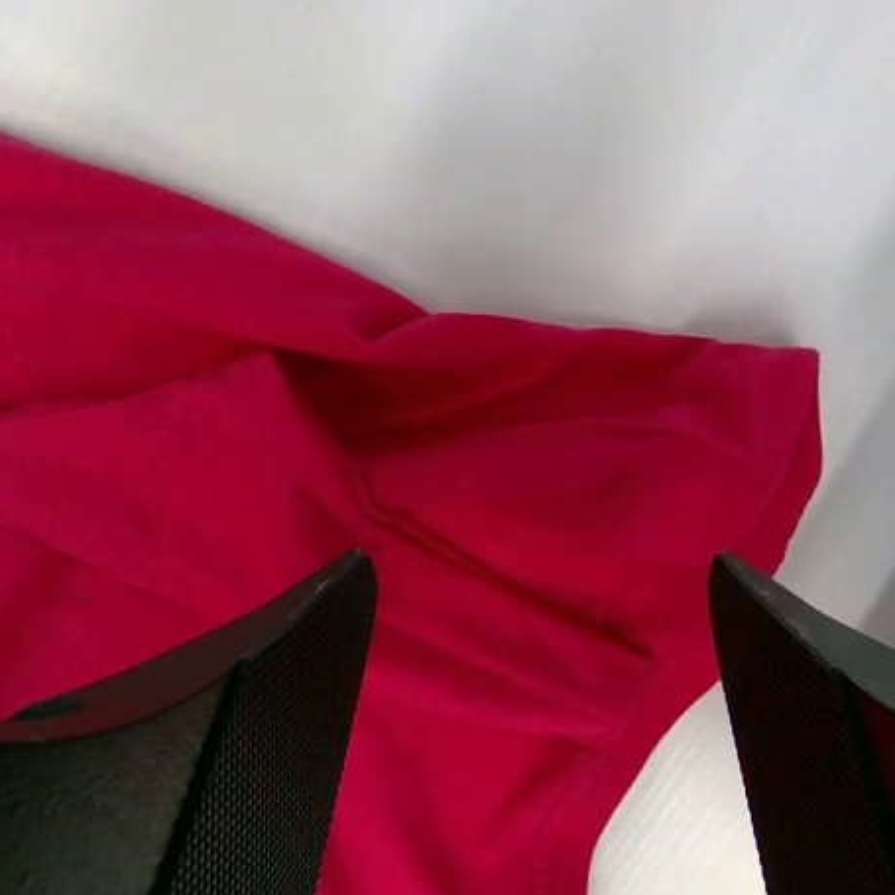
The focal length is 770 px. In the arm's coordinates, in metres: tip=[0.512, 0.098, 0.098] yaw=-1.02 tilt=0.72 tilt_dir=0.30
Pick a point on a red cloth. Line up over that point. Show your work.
Red cloth: pixel (176, 408)
Spot straight below the gripper: (492, 497)
Gap right in the picture ≈ -0.077 m
Gap up in the picture ≈ 0.025 m
Picture right, in the arm's axes = (cos(yaw), sin(yaw)) = (cos(-1.02), sin(-1.02)) = (0.523, -0.852)
Picture up, in the arm's axes = (-sin(yaw), cos(yaw)) = (0.852, 0.523)
Move = gap right × picture right + gap up × picture up = -0.077 × (0.523, -0.852) + 0.025 × (0.852, 0.523) = (-0.019, 0.079) m
Target = tip + move = (0.512, 0.098) + (-0.019, 0.079) = (0.493, 0.177) m
Distance to move = √((-0.019)² + 0.079²) = 0.081 m
Already lined up (within 0.02 m)? 0.081 ≥ 0.02, so no
